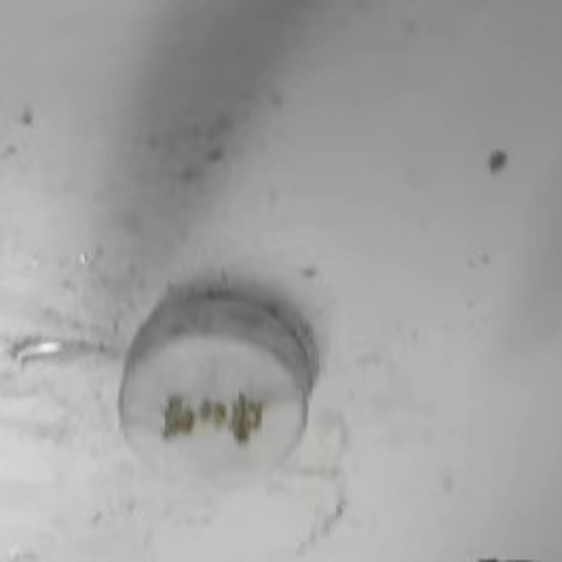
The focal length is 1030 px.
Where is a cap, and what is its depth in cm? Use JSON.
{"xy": [216, 381], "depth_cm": 15.6}
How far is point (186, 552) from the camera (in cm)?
18.8
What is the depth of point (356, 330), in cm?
16.1
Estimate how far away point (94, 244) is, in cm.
15.5
